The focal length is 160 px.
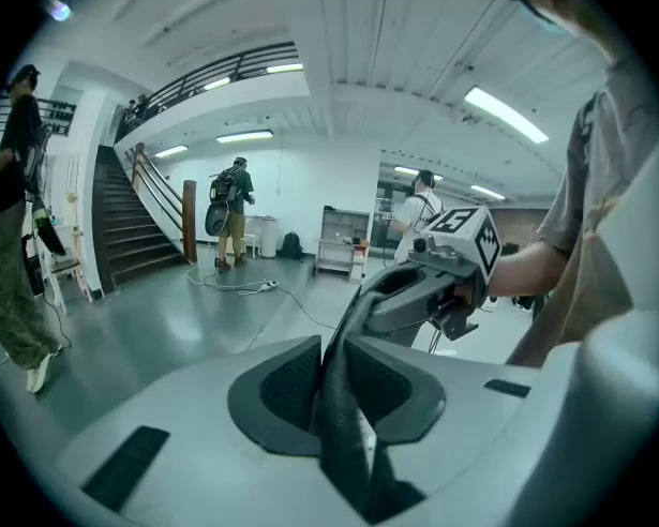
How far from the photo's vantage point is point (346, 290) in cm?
256.9

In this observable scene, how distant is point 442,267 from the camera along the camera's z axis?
0.519 feet

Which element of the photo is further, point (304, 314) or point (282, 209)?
point (282, 209)

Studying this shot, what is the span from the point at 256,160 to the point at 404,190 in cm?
448.3

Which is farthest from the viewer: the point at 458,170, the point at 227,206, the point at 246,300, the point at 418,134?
the point at 458,170

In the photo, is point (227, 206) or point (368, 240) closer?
point (227, 206)

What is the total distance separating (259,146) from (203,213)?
6.459ft

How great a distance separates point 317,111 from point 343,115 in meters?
0.414

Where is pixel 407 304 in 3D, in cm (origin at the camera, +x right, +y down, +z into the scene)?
(7.2, 3.8, 13.8)

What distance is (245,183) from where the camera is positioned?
195.8 centimetres

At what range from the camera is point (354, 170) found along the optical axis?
9.038 ft

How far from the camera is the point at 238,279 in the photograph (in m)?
1.810

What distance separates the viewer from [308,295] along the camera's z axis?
2.293 m

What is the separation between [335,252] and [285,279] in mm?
1305

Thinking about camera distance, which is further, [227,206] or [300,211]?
[300,211]

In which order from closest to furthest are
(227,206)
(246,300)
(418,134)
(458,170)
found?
(246,300), (227,206), (418,134), (458,170)

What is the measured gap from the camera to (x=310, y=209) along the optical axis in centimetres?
296.0

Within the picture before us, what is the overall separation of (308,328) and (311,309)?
15.15 inches

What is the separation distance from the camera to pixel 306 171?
9.157 ft

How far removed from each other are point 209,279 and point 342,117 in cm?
307.5

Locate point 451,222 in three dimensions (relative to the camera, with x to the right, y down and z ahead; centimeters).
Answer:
(15.2, -5.1, 17.0)

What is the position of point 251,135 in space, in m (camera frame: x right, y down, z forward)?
(-1.338, -2.196, 2.162)

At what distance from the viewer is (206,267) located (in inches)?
78.48
